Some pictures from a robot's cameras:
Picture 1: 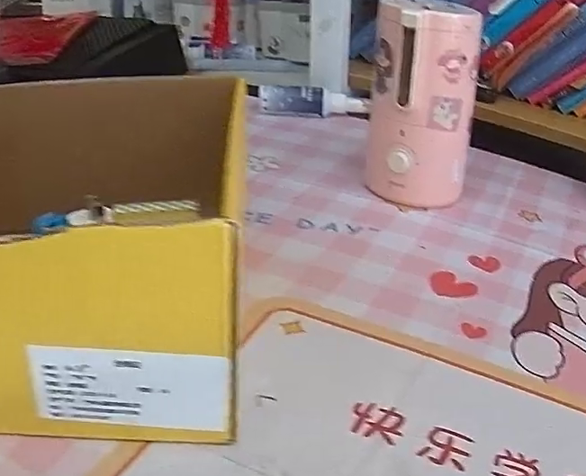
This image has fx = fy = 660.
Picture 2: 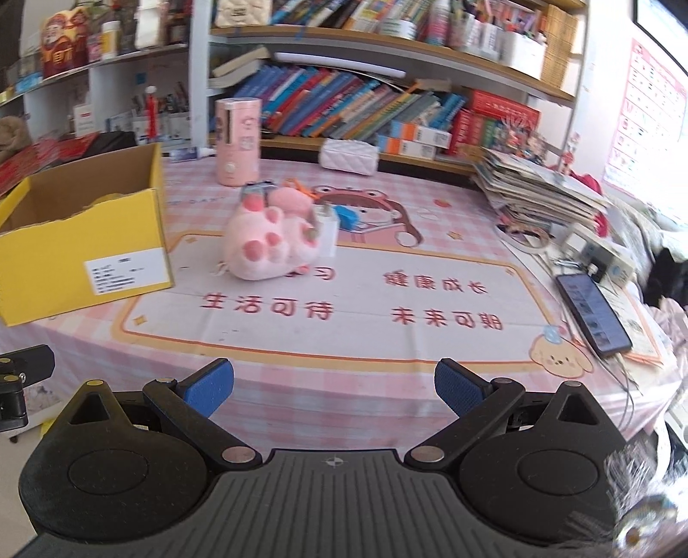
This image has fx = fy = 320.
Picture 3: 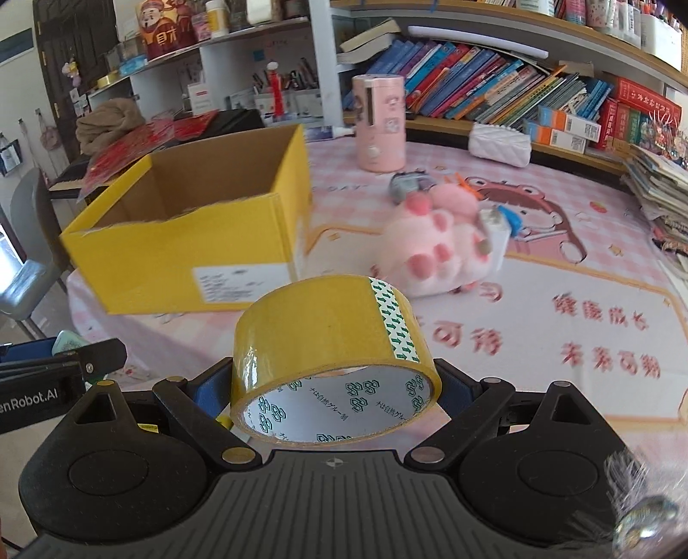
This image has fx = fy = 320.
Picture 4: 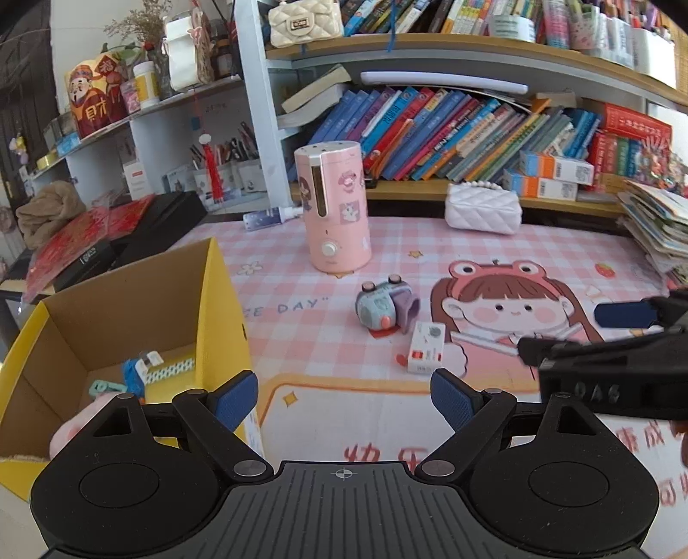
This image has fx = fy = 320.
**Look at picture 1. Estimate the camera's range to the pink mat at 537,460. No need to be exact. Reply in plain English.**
The pink mat at 537,460 appears at a camera distance of 31 centimeters.

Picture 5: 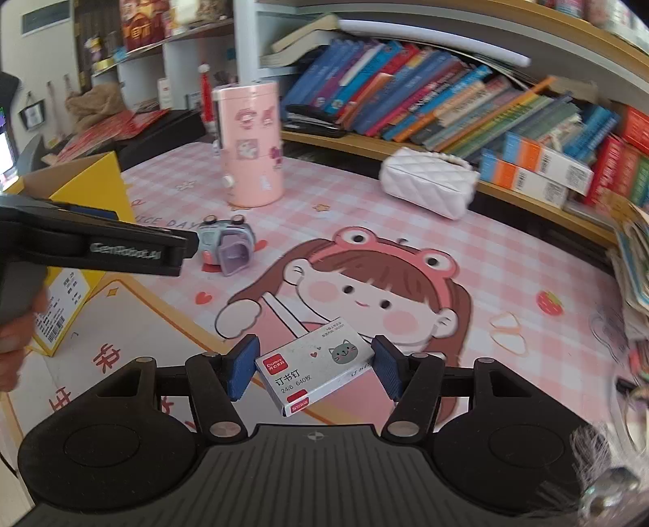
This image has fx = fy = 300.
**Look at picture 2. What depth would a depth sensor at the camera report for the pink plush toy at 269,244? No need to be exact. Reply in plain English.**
The range from the camera to the pink plush toy at 269,244 is 31 centimeters.

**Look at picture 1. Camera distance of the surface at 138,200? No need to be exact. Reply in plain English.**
Looking through the camera, the surface at 138,200 is about 47 centimeters away.

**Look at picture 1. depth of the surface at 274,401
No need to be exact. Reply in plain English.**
The z-distance from the camera to the surface at 274,401 is 33 centimeters.

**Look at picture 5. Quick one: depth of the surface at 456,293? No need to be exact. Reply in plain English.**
From where the picture was taken, the surface at 456,293 is about 27 centimeters away.

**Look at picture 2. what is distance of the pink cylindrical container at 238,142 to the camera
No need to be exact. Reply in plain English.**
The distance from the camera to the pink cylindrical container at 238,142 is 51 centimeters.

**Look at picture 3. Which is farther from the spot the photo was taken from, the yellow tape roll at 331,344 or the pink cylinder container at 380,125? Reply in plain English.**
Comparing the yellow tape roll at 331,344 with the pink cylinder container at 380,125, the object at greater depth is the pink cylinder container.

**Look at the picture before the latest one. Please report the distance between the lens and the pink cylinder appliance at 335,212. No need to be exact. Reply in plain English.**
Looking through the camera, the pink cylinder appliance at 335,212 is about 37 centimeters away.

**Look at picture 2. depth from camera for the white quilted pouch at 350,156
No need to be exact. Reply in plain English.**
The white quilted pouch at 350,156 sits 64 centimeters from the camera.

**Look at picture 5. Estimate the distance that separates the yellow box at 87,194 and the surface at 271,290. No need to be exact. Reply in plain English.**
The distance of the yellow box at 87,194 from the surface at 271,290 is about 23 centimeters.

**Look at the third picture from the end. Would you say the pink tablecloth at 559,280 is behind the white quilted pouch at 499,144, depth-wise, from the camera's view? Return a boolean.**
false

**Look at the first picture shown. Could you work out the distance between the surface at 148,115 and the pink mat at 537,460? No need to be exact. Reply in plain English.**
Measured point to point, the surface at 148,115 and the pink mat at 537,460 are 32 centimeters apart.

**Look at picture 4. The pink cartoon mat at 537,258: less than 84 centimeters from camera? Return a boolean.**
true

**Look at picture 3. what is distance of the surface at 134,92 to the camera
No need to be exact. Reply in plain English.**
Seen from the camera, the surface at 134,92 lies at a depth of 86 centimeters.

